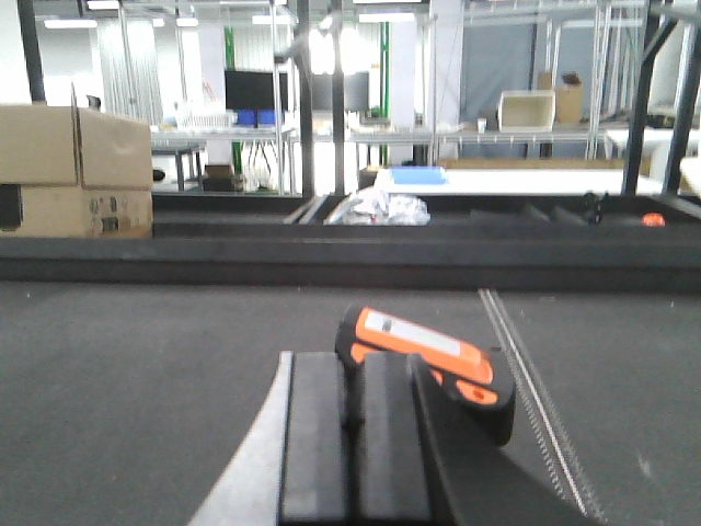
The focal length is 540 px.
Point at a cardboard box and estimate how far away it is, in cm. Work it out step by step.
Position in the image: (77, 169)
Edges: (76, 109), (76, 236)
Span in pixels = 236 - 109 = 127 px
Physical span ~ 21.7 cm
Distance = focal length * physical span / span in pixels = 540 * 21.7 / 127 = 92.3 cm
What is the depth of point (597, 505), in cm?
42.4
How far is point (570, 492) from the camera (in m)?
0.439
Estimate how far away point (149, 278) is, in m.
0.936
